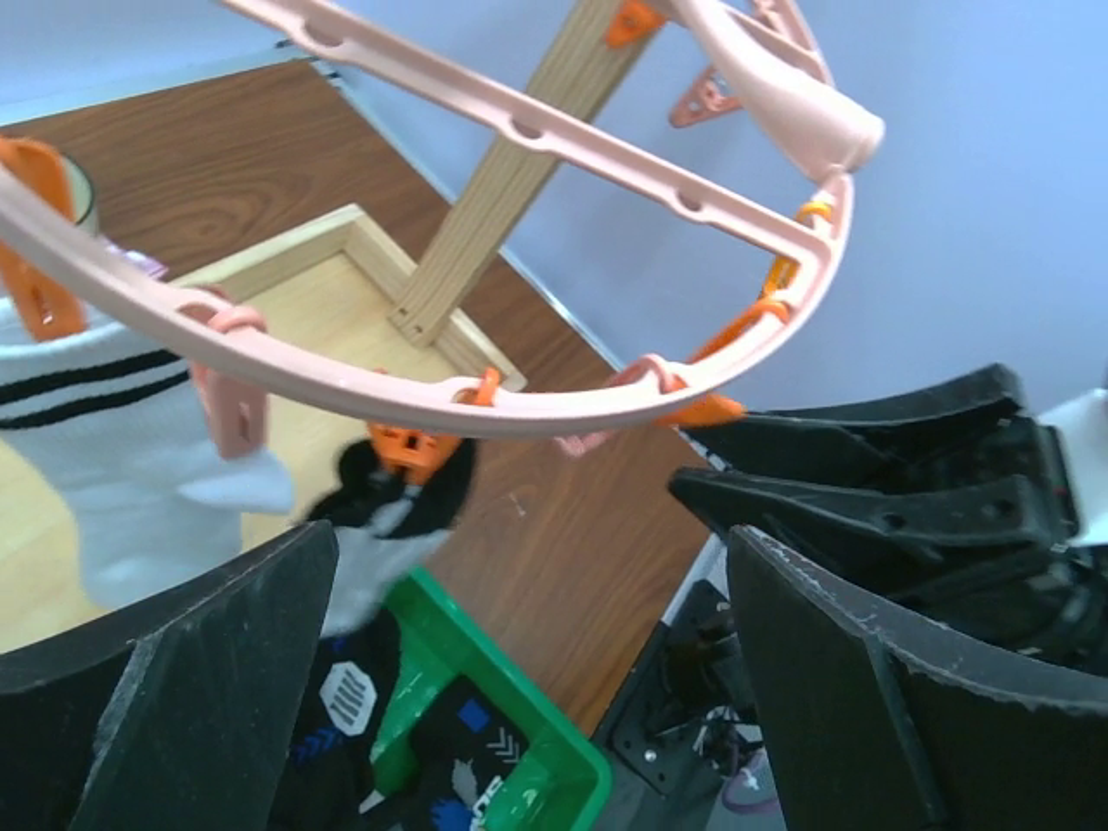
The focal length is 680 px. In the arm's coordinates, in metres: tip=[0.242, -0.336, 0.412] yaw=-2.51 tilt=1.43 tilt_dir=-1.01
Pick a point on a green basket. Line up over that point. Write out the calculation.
Green basket: at (560, 786)
Spot straight below the gripper: (271, 747)
Error right in the image ~ 0.206 m
Error up in the image ~ -0.016 m
Image right, in the arm's axes = (cos(yaw), sin(yaw)) = (cos(-2.51), sin(-2.51)) = (-0.807, -0.590)
Image up, in the arm's axes = (-sin(yaw), cos(yaw)) = (0.590, -0.807)
Move = error right * image right + error up * image up = 0.206 * (-0.807, -0.590) + (-0.016) * (0.590, -0.807) = (-0.176, -0.109) m
Target = tip + move = (0.242, -0.336) + (-0.176, -0.109) = (0.066, -0.445) m
Length of the move = sqrt((-0.176)**2 + (-0.109)**2) = 0.207 m
Lined up to begin with (within 0.02 m)? 0.207 >= 0.02, so no
